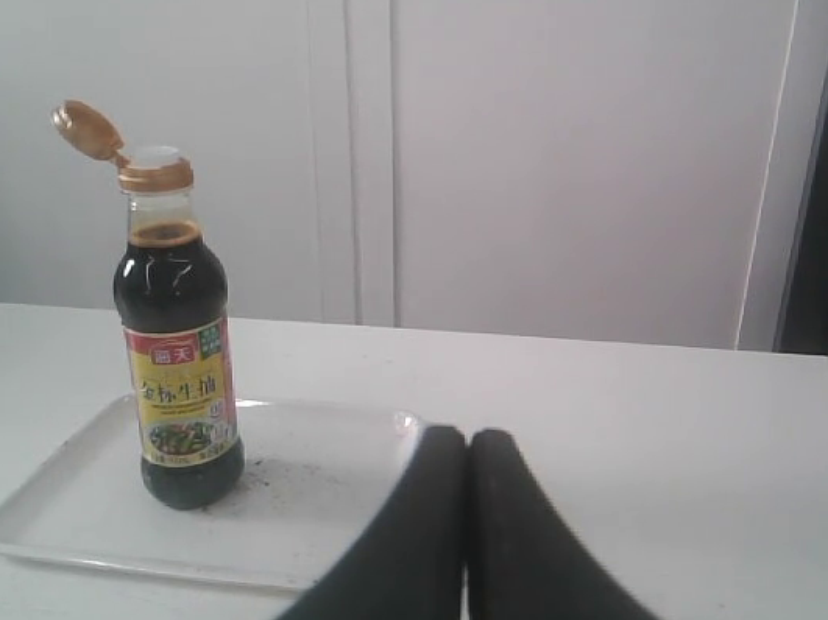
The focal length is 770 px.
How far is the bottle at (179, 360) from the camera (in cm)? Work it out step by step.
Real size ≈ 23.2 cm
Opposite edges: (129, 157), (214, 500)
Apparent size = √((214 − 129)² + (500 − 157)²) = 353 px
Depth = focal length × real size / apparent size = 770 × 23.2 / 353 = 50.6 cm
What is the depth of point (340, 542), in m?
0.492
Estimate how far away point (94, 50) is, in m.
1.149
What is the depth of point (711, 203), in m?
1.118
